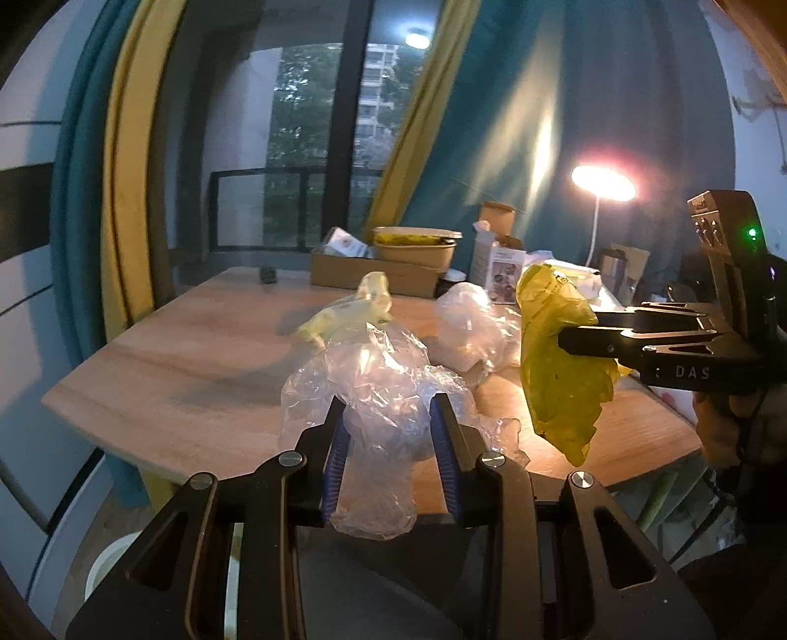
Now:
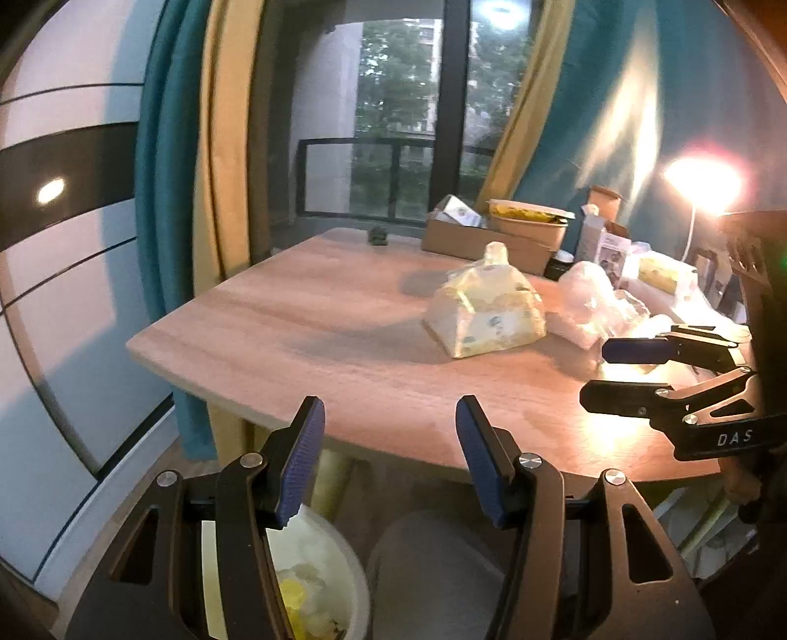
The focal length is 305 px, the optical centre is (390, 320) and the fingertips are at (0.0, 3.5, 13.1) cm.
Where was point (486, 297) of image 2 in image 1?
[342, 334]
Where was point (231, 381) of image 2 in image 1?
[122, 432]
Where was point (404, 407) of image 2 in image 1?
[256, 450]
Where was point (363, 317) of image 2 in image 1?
[234, 363]
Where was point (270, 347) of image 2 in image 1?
[153, 398]
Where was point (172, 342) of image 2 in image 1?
[76, 397]
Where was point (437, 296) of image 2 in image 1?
[294, 339]
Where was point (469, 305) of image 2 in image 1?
[323, 346]
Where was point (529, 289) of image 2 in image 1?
[391, 320]
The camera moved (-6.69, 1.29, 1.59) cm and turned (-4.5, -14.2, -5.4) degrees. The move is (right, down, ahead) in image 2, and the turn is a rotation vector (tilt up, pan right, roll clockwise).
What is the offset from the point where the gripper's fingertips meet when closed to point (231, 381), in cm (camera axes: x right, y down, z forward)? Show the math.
Match in image 1: (122, 432)
Lens distortion: too large to triangulate
Depth by eye ≈ 22.0 cm
Right of the camera ≈ -12.9 cm
Down from the camera ≈ 4.9 cm
Offset = (right, down, depth) - fingertips = (-12.9, 4.9, 22.0) - (0.0, 3.5, 13.1) = (-12.9, 1.4, 8.9) cm
Between the fingers? no
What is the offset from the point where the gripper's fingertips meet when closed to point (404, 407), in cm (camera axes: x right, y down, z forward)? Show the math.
Match in image 1: (256, 450)
Lens distortion: too large to triangulate
Depth by eye ≈ 22.0 cm
Right of the camera = (x - centre x) × depth / focal length = (404 - 390) × 22.0 / 305 = 1.0 cm
Down from the camera = (y - centre y) × depth / focal length = (407 - 320) × 22.0 / 305 = 6.3 cm
Offset = (right, down, depth) - fingertips = (1.0, 6.3, 22.0) - (0.0, 3.5, 13.1) = (1.0, 2.8, 8.9) cm
Between the fingers? no
